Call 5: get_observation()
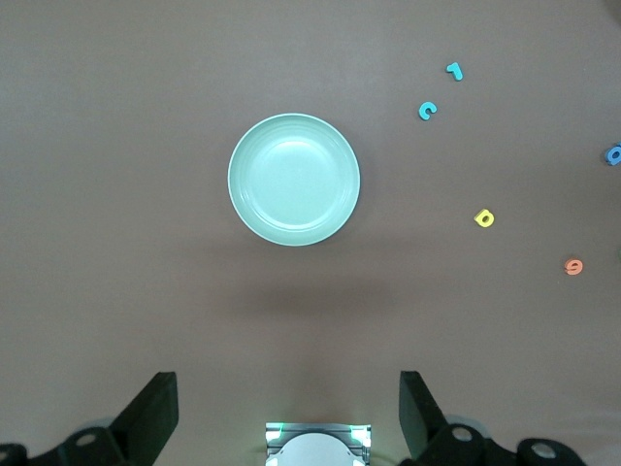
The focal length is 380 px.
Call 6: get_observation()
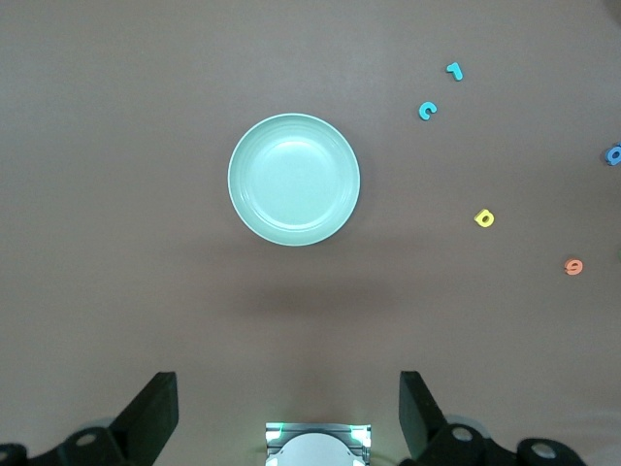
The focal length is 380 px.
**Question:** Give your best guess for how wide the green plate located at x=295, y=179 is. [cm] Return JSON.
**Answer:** {"answer_cm": 19.9}

